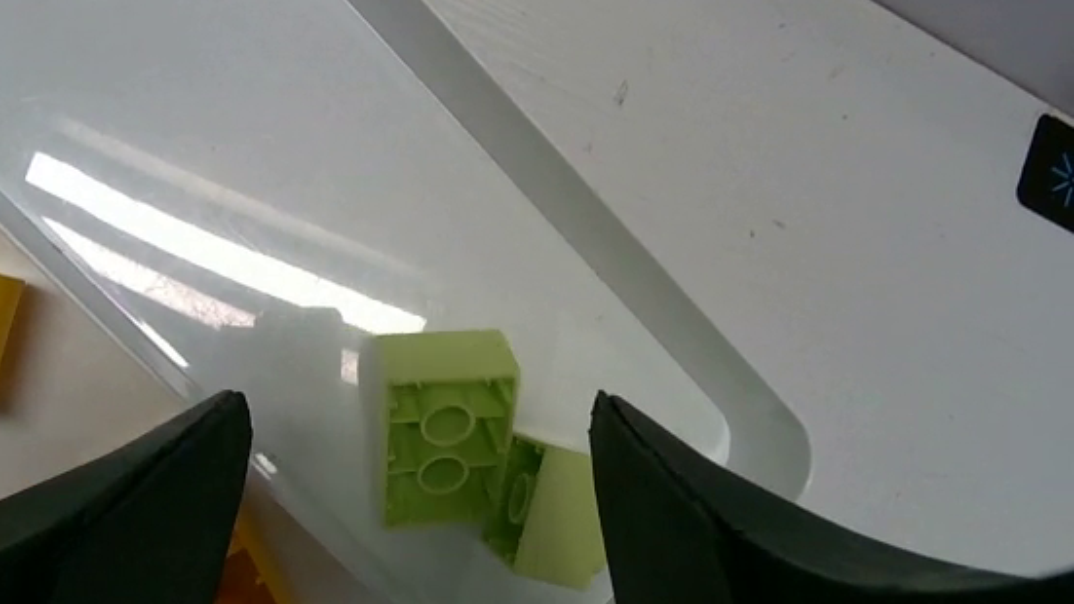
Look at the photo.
Suppose another picture is butted against this photo's left edge. Is the white tray at (149, 47) nearer that shared border than the opposite edge? yes
If you stood in front of the camera looking at it, would the white tray at (149, 47) be on your left? no
